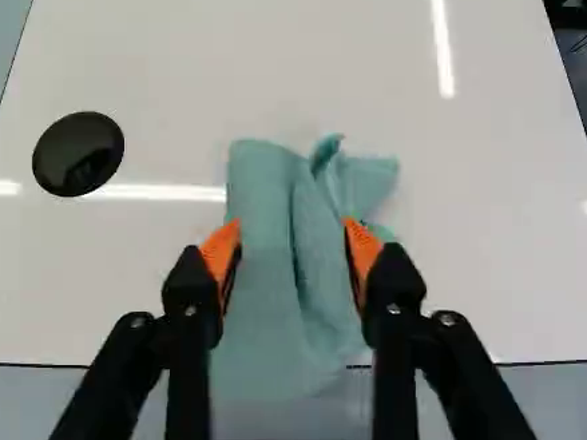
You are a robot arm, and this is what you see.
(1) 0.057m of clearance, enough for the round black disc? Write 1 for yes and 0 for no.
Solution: 0
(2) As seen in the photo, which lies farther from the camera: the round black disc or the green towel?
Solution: round black disc
